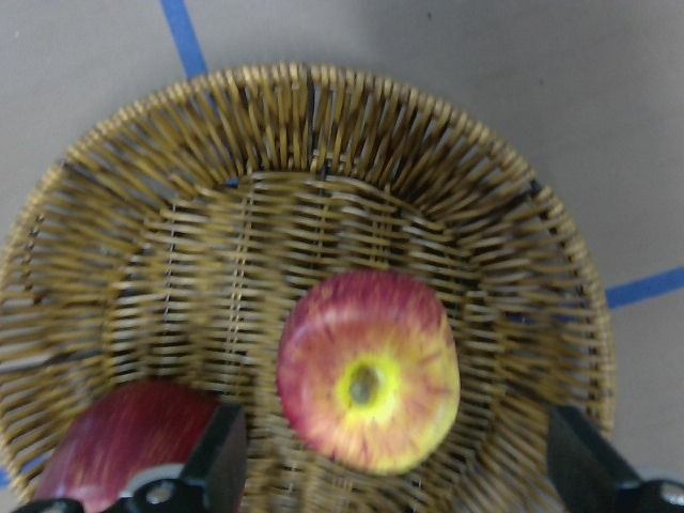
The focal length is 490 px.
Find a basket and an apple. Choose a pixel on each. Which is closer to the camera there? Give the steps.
Basket: at (165, 248), depth ≈ 21.5 cm
Apple: at (369, 384), depth ≈ 15.8 cm
Compare the depths: 15.8 < 21.5
Answer: apple
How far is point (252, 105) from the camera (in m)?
0.181
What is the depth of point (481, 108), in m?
0.199
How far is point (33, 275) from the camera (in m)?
0.196
